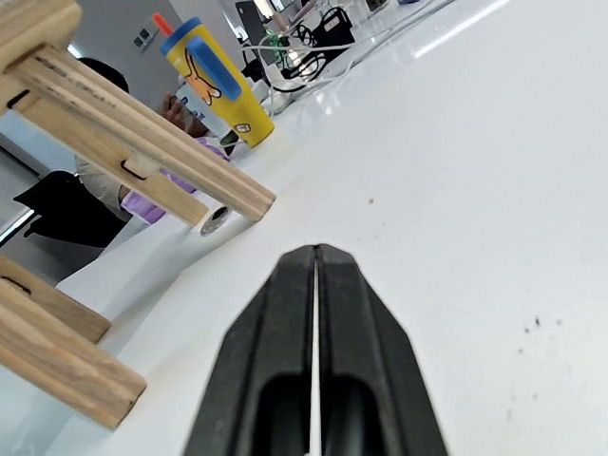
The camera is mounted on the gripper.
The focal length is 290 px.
Of the stool legs at pixel [142, 152] and the spot at [448, 378], the one sitting further away is the stool legs at pixel [142, 152].
The camera is separated from the spot at [133, 178] by 36.7 cm.
From the viewpoint, the spot at [201, 237] is farther than the spot at [112, 408] by approximately 19.0 cm.
Between the spot at [334, 32] and the spot at [156, 152], the more distant from the lens is the spot at [334, 32].
The camera sees the spot at [461, 167] at a depth of 17.8 cm.
The distance of the stool legs at pixel [142, 152] from the spot at [461, 167] is about 25.7 cm.
